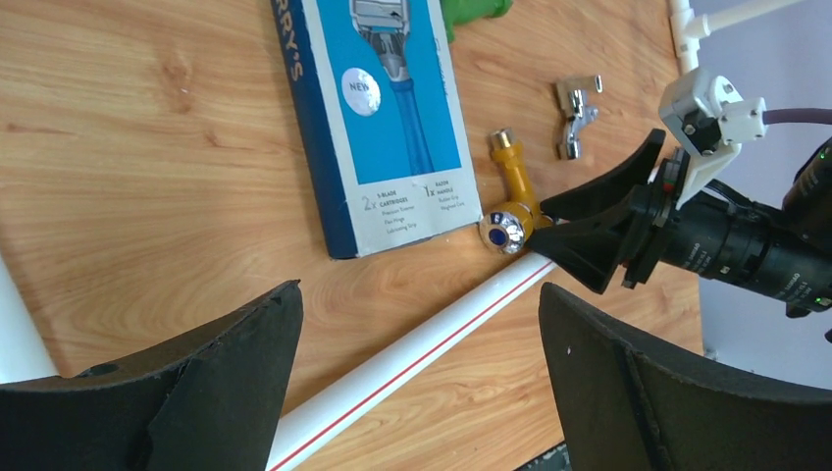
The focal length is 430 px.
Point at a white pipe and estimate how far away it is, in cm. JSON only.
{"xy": [310, 426], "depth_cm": 22.2}
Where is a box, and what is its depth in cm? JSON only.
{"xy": [365, 46], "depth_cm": 25.5}
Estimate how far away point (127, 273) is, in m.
0.194
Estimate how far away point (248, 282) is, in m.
0.231
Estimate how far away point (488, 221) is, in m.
0.345
